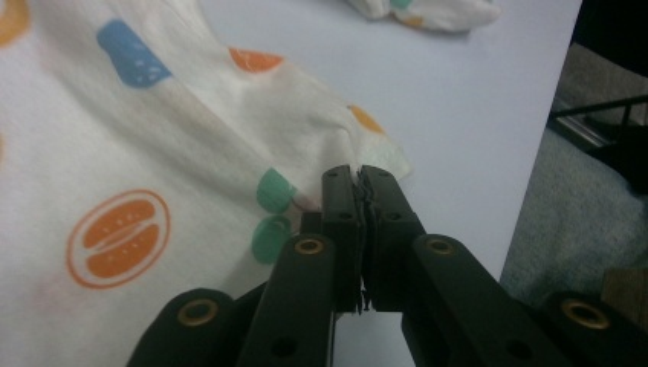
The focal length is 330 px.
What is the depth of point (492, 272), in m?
0.129
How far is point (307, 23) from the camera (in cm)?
16.0
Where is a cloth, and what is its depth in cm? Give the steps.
Position in the image: (453, 16)
Edge pixels: (366, 16), (498, 16)
Size in pixels = 498 - 366 = 132 px
True size ~ 7.2 cm
Distance = focal length * true size / size in pixels = 330 * 7.2 / 132 = 18.0 cm
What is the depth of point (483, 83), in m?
0.172
